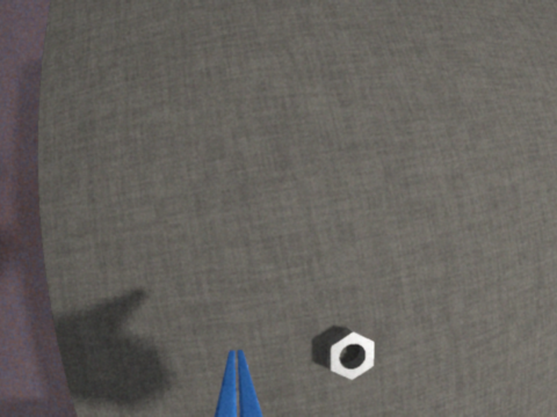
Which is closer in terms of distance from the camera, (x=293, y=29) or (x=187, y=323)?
(x=187, y=323)

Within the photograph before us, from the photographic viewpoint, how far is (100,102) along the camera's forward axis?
0.681 ft

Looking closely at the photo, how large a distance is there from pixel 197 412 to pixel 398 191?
0.627 feet

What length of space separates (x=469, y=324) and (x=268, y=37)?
244mm

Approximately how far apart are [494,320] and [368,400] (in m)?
0.107

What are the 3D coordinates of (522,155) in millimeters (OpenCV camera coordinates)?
(194, -41, 222)

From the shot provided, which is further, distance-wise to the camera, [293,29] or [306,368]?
[293,29]

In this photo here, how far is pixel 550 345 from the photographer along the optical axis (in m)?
0.205

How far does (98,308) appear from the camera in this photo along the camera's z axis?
191 mm

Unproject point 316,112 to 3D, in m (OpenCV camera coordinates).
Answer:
(0.025, -0.062, 0.214)

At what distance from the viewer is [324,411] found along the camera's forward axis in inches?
7.52

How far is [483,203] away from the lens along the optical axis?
0.214 meters

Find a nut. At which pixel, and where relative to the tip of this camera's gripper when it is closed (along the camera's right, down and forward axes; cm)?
(353, 365), offset (6.2, 4.0, 6.8)

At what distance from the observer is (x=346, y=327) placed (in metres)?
0.199

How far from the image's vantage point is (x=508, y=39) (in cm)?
23.6

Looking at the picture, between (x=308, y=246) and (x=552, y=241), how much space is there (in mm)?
206

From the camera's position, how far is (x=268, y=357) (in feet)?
0.636
